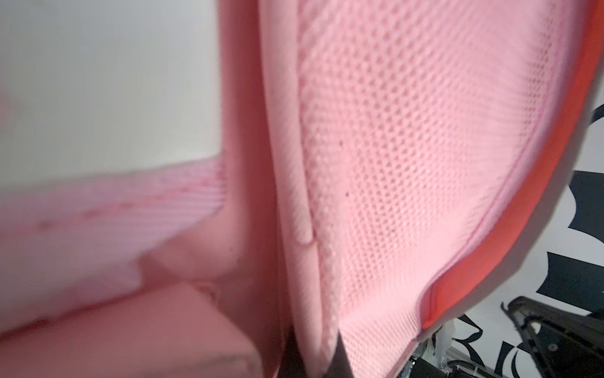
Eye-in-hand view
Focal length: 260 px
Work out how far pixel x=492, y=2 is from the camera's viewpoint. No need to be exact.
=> About 6 centimetres.
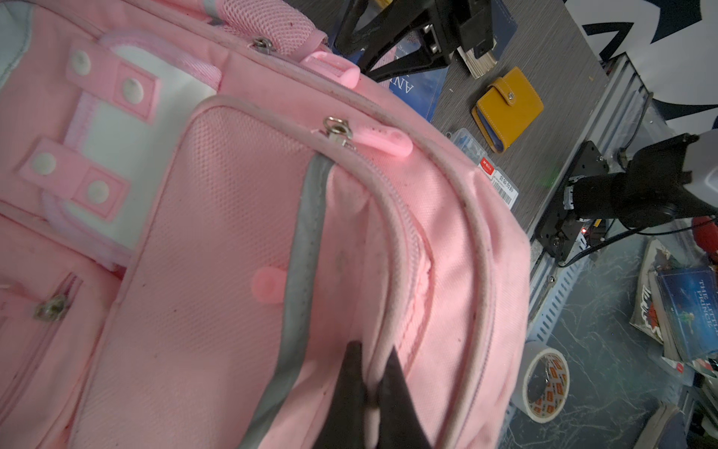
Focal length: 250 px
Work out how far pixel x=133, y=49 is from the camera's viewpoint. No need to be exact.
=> About 13 centimetres.
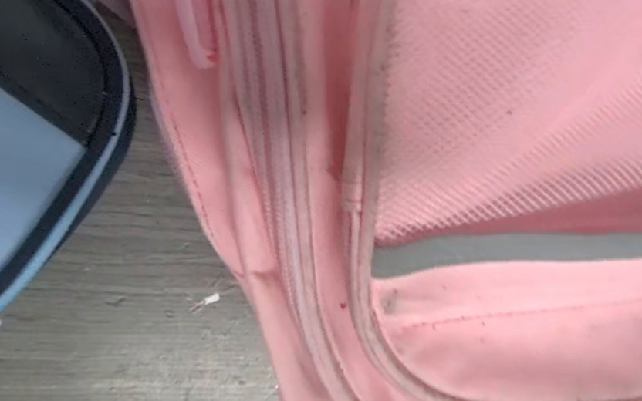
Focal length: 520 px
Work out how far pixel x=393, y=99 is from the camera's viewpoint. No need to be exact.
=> About 14 centimetres.
